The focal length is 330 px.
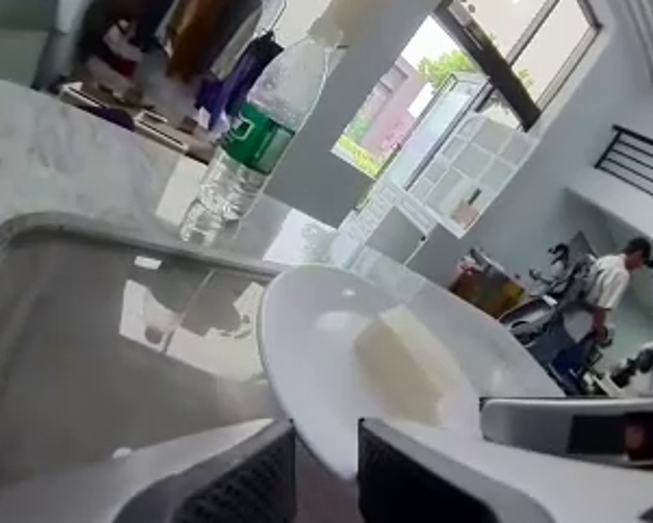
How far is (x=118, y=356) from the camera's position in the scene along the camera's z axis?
0.489 ft

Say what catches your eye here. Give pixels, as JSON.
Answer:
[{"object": "food", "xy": [413, 356]}]

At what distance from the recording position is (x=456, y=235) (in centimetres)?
284.3

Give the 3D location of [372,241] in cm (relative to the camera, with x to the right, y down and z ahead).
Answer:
(47.1, -20.2, 334.8)

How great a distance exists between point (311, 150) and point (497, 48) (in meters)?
3.256

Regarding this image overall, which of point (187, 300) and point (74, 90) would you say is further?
point (74, 90)

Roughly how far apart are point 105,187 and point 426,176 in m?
3.641

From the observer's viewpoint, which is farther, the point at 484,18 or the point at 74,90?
the point at 484,18

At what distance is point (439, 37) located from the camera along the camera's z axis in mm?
3325

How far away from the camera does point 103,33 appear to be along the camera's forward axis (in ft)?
5.686

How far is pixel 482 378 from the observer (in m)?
0.437

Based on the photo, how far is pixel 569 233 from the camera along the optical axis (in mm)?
4757

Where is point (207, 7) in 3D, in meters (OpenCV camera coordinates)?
(-0.855, -1.816, 1.900)

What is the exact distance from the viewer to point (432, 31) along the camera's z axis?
10.681ft

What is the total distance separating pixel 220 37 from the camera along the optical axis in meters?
2.085

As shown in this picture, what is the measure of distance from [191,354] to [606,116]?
5.941m

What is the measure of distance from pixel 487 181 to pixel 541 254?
2894 mm

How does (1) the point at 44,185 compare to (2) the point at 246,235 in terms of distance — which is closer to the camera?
(1) the point at 44,185
